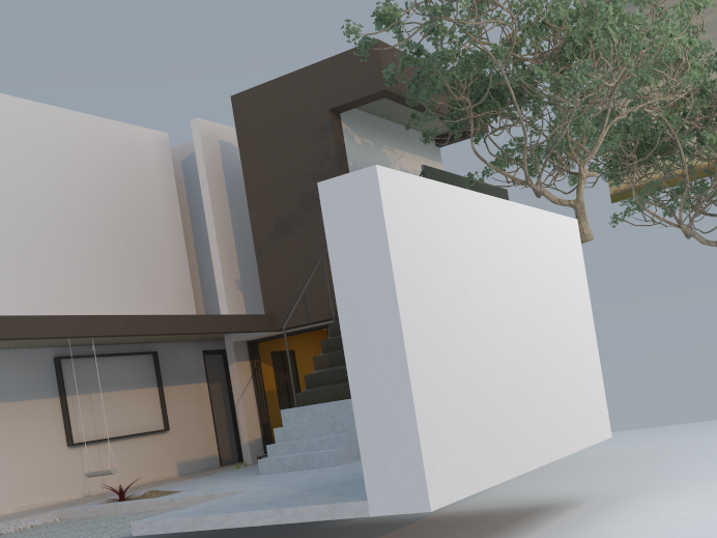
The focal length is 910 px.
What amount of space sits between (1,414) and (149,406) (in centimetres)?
266

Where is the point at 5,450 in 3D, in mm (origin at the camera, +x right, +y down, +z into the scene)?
(-4674, 2399, 12096)

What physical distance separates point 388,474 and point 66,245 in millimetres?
9054

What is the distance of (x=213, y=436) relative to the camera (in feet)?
50.9

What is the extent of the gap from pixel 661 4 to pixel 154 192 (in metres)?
8.47

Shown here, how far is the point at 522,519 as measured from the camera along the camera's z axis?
8945mm

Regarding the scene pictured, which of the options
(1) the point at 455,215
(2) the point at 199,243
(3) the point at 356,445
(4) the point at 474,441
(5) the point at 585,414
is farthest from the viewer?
(2) the point at 199,243

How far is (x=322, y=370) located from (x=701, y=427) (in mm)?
7857

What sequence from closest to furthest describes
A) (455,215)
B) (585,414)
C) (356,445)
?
(455,215), (585,414), (356,445)

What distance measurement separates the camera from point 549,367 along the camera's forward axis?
834cm

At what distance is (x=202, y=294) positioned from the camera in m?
16.7

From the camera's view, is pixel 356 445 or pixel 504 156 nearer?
pixel 356 445

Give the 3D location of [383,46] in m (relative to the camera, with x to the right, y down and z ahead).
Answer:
(0.38, -3.17, 13.70)

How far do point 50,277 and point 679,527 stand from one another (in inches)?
377

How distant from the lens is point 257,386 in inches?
607

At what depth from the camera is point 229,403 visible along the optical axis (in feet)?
52.9

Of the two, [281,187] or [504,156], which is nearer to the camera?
[504,156]

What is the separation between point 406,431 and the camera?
608 cm

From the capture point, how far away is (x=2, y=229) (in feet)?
42.4

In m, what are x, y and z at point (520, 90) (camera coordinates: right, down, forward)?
(2.15, -2.34, 12.44)

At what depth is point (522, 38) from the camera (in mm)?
11458

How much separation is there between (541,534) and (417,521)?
2.30m

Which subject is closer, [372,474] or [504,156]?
[372,474]
